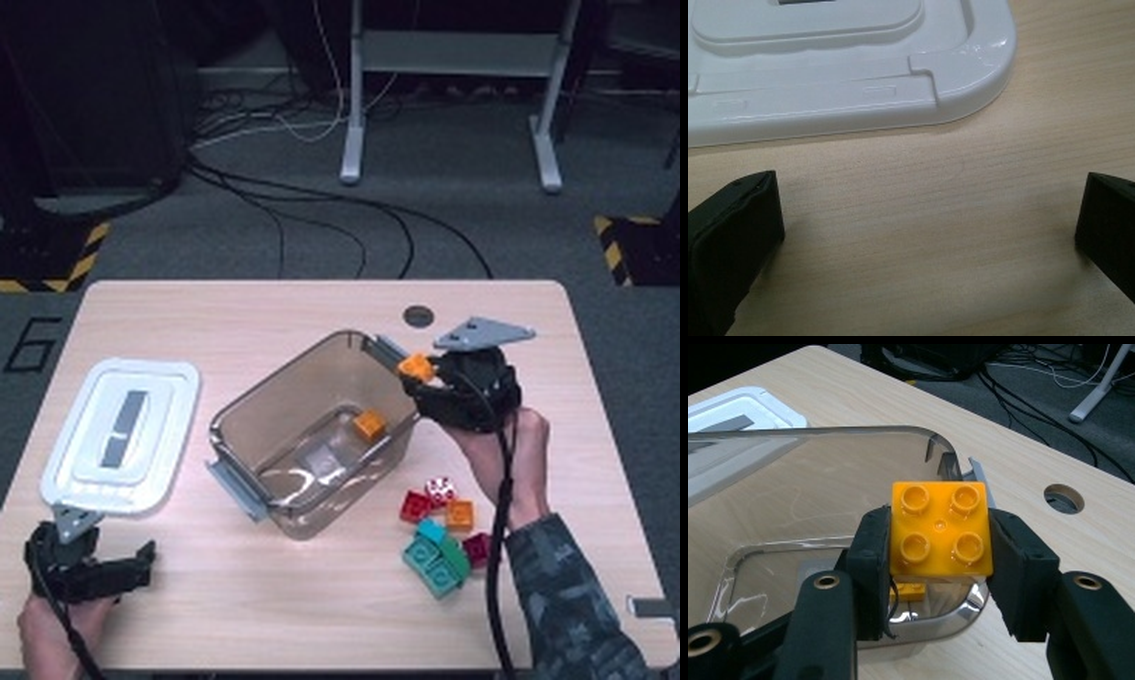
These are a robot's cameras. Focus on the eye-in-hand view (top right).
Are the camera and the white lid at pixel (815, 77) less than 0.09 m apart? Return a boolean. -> False
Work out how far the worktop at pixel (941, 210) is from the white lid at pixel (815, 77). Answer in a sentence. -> The 3D distance between the worktop at pixel (941, 210) and the white lid at pixel (815, 77) comes to 70 mm.
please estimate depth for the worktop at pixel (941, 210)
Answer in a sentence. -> The camera sees the worktop at pixel (941, 210) at a depth of 105 mm.
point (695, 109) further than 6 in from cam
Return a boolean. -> False
